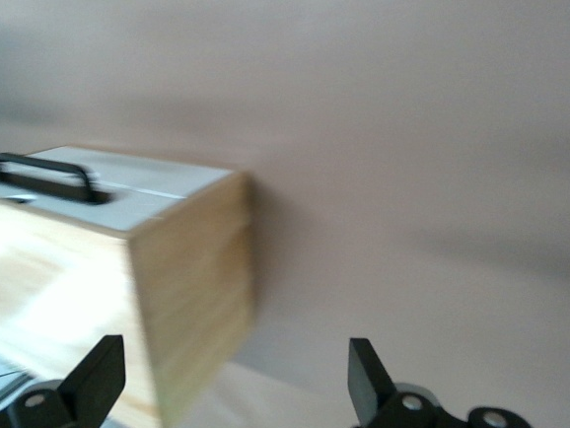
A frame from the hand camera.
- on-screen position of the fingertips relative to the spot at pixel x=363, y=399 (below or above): above
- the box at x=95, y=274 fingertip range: 22 cm
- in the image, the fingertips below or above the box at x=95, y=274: below
